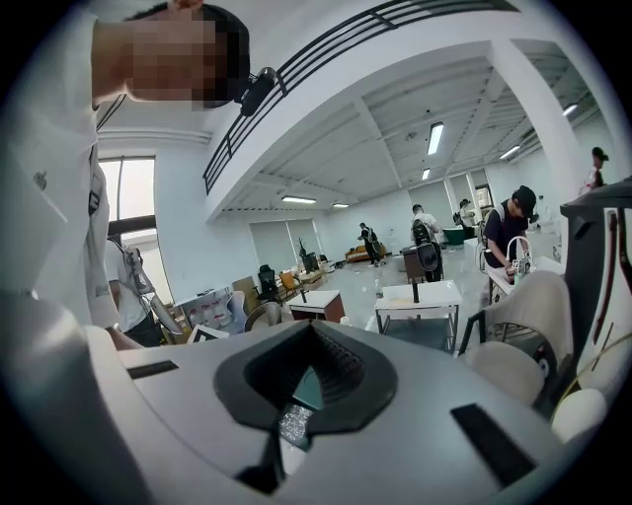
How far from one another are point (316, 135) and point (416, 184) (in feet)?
14.508

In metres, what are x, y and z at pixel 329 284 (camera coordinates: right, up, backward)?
(0.440, -1.073, -4.241)

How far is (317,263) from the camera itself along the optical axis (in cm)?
543.6

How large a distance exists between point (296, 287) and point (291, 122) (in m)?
3.881

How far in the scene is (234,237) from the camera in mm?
3764

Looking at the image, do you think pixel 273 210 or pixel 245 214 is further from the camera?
pixel 273 210

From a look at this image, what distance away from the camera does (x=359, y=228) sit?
547.2 centimetres

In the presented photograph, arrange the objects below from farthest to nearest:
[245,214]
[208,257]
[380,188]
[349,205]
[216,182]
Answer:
[349,205]
[380,188]
[245,214]
[208,257]
[216,182]

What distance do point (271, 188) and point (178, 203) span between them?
7.598 ft

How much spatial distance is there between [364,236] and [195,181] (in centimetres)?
527.4

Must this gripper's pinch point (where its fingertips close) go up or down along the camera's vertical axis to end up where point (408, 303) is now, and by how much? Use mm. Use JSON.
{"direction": "down", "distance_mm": 400}

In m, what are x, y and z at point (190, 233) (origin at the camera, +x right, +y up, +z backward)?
(-2.924, 0.341, -2.911)

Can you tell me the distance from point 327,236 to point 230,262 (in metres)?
3.803

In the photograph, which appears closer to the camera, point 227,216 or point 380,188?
point 227,216

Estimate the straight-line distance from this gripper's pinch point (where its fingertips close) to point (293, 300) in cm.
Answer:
192.3

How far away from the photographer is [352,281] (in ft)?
13.186

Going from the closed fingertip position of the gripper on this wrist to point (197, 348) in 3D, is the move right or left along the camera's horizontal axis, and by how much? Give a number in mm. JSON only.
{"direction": "left", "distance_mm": 45}

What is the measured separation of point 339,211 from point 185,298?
236.63 inches

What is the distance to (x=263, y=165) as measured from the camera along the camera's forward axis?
5.961 ft

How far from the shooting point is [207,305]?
8.317 ft

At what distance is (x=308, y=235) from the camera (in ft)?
18.510

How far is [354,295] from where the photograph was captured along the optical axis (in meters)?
3.180

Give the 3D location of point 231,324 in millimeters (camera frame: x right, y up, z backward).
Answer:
(-1052, -987, -1633)

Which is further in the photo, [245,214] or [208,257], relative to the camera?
[245,214]

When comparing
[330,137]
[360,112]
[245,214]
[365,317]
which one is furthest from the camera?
[245,214]

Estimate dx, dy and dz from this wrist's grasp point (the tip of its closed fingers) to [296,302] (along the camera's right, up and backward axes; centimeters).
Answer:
(-21.5, -64.5, -172.1)

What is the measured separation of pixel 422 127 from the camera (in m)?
1.796
